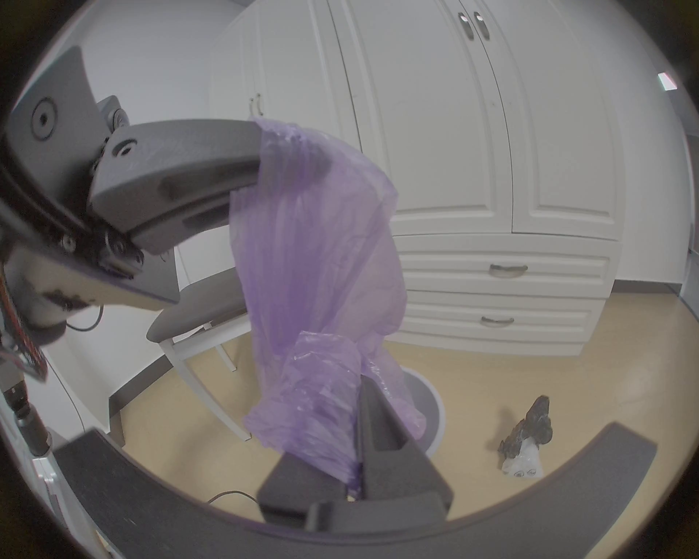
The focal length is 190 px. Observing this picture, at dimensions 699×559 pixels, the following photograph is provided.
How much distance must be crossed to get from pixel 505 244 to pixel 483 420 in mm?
486

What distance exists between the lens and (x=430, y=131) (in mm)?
386

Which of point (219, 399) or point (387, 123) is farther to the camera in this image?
point (219, 399)

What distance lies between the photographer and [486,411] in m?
0.40

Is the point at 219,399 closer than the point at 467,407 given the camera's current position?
No

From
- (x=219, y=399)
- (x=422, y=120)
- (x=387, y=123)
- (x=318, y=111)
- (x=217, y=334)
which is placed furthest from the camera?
(x=219, y=399)

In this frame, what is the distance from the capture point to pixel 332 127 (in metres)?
0.49

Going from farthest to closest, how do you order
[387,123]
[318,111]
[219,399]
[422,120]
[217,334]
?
[219,399] > [318,111] > [387,123] > [422,120] > [217,334]

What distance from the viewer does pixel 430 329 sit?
2.117 feet

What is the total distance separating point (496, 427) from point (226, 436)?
2.664 feet

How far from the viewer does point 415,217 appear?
0.51 metres

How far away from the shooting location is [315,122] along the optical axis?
0.50m

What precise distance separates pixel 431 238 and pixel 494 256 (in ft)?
0.61

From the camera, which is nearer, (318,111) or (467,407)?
(467,407)

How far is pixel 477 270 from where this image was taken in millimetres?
481

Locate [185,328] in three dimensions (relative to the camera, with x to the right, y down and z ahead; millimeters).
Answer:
(-318, 94, 287)

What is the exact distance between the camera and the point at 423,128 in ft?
1.28

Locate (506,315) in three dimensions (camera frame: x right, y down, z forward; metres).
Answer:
(0.498, 0.112, 0.487)

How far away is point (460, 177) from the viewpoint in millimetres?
408

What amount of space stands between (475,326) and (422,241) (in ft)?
1.13

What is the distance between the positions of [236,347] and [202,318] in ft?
2.38

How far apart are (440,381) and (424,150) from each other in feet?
2.27

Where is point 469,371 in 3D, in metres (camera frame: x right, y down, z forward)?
(0.411, 0.312, 0.539)
